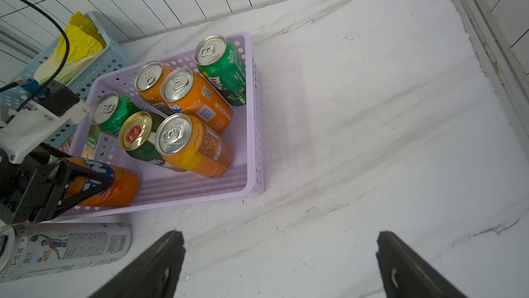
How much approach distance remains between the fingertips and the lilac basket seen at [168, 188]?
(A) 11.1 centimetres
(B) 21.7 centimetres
B
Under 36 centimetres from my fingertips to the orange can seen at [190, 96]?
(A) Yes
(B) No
A
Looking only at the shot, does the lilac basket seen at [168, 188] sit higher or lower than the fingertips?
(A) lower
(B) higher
B
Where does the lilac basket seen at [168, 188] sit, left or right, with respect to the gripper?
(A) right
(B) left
B
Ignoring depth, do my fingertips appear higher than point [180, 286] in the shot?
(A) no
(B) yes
B
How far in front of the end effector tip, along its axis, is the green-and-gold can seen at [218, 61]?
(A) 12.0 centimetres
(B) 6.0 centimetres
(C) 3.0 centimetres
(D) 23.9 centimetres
D
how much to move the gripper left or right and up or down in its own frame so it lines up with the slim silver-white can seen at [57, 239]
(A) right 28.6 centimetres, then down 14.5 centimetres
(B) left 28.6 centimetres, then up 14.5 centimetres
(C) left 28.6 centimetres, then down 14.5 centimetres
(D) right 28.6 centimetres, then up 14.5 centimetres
C
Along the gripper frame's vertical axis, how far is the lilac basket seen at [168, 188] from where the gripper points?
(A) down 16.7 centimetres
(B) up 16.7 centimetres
A
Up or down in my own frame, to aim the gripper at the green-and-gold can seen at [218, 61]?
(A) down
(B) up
B
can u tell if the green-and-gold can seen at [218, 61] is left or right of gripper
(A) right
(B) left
B
